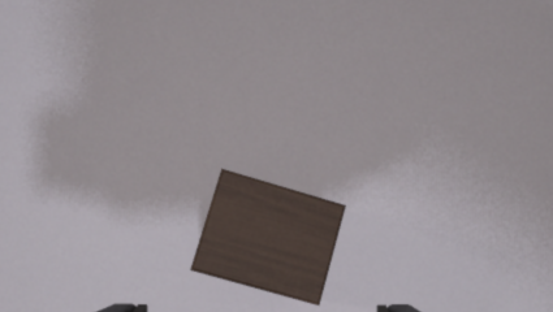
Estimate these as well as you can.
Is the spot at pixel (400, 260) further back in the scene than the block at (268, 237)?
Yes.

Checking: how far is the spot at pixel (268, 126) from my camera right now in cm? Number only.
20.8

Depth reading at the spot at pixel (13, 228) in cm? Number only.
19.4

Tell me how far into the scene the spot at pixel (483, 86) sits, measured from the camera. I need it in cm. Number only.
21.9

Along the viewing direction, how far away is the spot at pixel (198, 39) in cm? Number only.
21.3

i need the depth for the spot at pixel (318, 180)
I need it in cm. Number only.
20.5

